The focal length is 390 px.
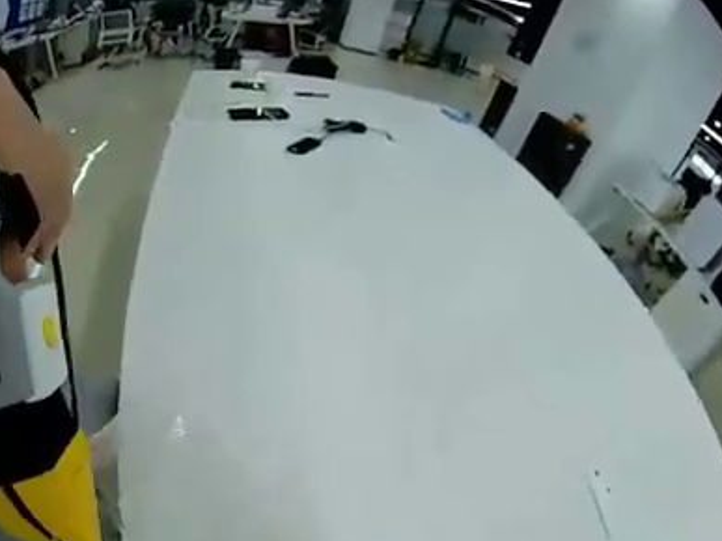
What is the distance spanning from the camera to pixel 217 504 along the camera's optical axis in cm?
29.2

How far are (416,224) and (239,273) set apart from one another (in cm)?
36.8

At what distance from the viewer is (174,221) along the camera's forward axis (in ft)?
1.889

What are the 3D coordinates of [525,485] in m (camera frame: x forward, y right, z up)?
(0.396, 0.206, -0.249)

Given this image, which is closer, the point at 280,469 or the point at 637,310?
the point at 280,469

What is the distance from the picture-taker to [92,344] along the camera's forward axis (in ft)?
4.038

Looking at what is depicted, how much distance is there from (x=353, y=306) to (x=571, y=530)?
41.9 cm

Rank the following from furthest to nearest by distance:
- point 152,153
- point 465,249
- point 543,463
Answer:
1. point 152,153
2. point 465,249
3. point 543,463

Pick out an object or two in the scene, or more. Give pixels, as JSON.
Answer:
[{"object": "bag", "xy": [112, 510]}]

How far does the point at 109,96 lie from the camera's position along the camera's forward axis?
10.196 feet

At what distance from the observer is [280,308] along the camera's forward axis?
1.627 feet

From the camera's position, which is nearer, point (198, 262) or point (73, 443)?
point (73, 443)

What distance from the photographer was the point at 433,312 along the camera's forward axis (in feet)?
1.894

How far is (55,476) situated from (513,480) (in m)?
0.465

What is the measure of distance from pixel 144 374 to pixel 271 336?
15.6 centimetres

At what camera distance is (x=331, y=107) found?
3.967 ft

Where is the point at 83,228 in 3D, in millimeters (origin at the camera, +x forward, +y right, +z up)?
(1689, -1419, 312)

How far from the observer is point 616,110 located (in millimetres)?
2070
